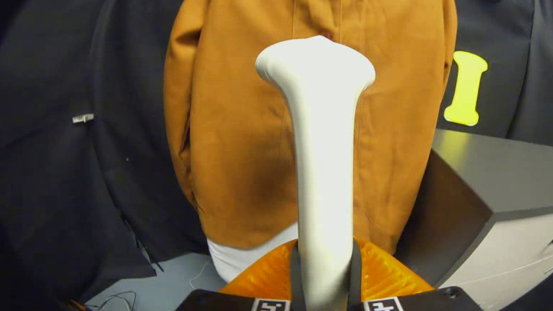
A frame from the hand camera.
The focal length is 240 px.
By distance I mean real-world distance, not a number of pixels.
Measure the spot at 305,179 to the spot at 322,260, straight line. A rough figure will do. 51 mm.
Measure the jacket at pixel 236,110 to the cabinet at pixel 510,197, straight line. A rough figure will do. 358 mm.
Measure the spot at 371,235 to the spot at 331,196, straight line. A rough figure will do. 266 mm.
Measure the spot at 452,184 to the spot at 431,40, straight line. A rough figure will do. 227 mm.
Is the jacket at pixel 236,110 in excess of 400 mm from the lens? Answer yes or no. No.
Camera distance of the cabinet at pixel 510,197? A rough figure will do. 150 mm.
